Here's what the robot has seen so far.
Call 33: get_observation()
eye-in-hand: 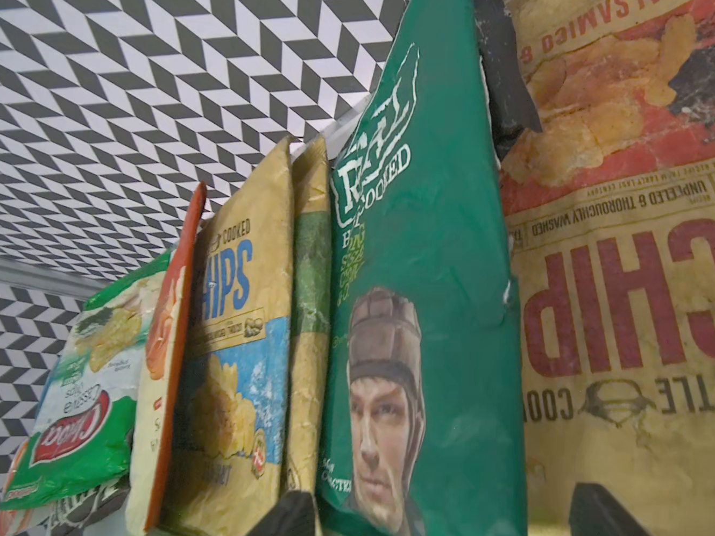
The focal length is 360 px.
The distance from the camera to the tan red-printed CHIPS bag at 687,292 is 11.8 cm.
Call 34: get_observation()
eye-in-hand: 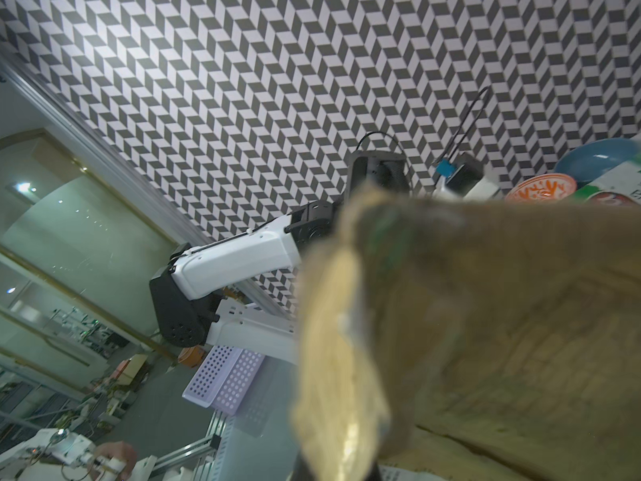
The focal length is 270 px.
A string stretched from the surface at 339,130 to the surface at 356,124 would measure 3.6 cm.
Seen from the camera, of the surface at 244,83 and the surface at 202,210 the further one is the surface at 202,210.
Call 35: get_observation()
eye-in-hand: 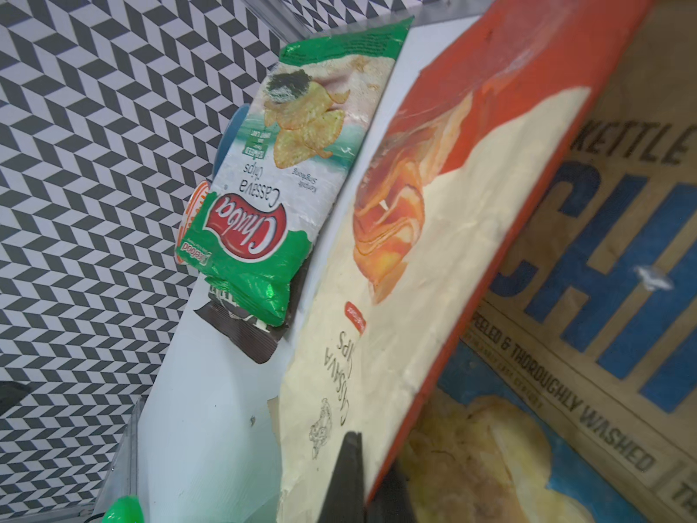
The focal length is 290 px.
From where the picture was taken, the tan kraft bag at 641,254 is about 9.0 cm away.
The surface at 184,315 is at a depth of 51.5 cm.
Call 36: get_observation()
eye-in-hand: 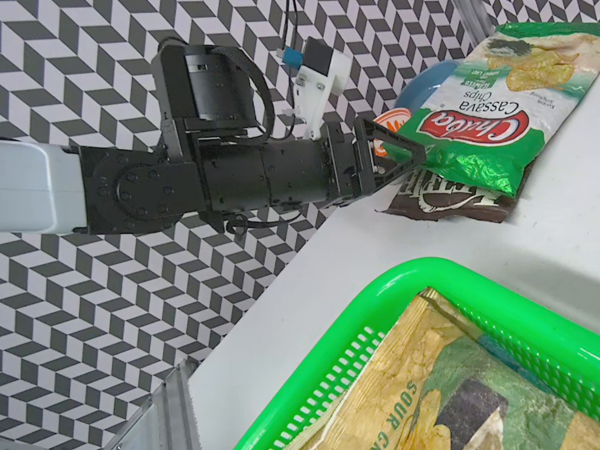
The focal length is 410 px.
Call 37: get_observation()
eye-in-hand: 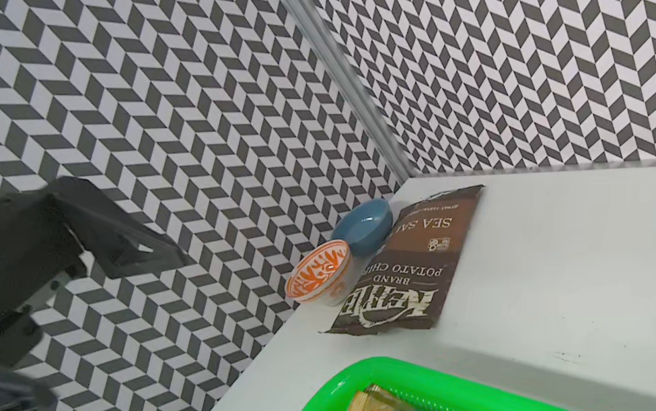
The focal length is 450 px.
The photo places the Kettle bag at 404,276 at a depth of 62.3 cm.
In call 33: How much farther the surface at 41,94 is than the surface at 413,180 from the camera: 20.8 cm.
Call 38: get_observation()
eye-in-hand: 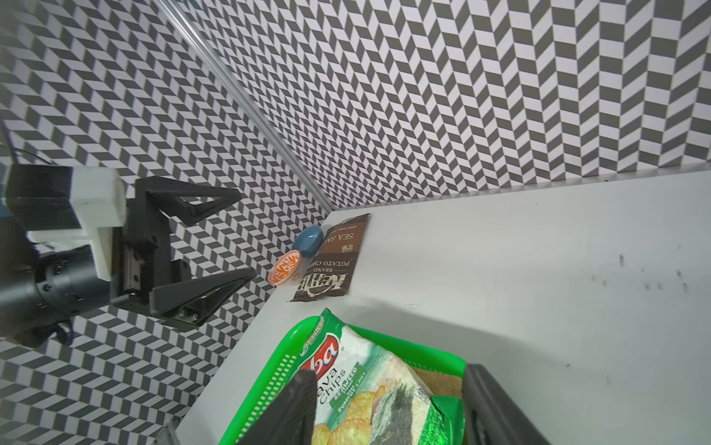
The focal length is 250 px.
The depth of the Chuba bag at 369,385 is 29.8 cm.
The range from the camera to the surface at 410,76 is 46.9 cm.
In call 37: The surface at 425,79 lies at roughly 72.7 cm from the camera.
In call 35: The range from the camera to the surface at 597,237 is 9.9 cm.
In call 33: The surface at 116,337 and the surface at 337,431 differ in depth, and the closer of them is the surface at 337,431.
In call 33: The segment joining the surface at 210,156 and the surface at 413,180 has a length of 32.3 cm.
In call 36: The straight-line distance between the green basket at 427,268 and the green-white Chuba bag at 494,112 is 26.1 cm.
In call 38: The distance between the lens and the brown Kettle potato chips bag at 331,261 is 65.5 cm.
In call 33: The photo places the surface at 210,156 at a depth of 43.0 cm.
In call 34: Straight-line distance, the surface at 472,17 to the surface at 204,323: 65.3 cm.
